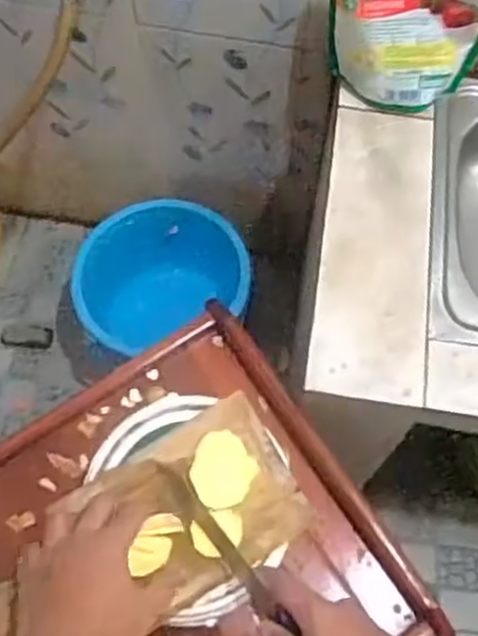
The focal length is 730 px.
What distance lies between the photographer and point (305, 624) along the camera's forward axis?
522 millimetres

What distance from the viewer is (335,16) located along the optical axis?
85.4 cm

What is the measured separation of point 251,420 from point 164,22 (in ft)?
2.04

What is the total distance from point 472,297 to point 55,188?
0.84 metres

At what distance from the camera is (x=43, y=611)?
52.2 centimetres

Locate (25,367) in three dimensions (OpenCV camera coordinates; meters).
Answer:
(-0.427, 0.092, 1.524)

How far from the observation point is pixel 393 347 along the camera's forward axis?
2.726 feet

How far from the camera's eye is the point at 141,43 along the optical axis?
105.2 cm

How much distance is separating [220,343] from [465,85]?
0.48 metres

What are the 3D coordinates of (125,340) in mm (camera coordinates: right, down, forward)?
(-200, 36, 1328)

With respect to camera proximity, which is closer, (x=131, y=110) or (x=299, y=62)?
(x=299, y=62)

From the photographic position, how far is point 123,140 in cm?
126.4

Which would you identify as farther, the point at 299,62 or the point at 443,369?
the point at 299,62

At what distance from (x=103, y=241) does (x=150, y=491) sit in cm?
72.6

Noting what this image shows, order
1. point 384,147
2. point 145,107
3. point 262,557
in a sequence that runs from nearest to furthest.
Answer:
point 262,557 < point 384,147 < point 145,107

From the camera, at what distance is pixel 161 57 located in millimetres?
1070

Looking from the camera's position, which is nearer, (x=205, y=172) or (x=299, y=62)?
(x=299, y=62)

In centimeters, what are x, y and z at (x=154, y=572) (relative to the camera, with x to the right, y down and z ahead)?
(-6.5, 19.8, 62.1)

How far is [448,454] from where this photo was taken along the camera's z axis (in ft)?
4.67

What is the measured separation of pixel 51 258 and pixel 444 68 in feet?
3.16

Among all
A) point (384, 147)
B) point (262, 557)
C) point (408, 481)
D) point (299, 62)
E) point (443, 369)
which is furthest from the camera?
point (408, 481)

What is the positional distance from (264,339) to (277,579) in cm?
82.7

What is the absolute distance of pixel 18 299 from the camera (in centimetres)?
156.6
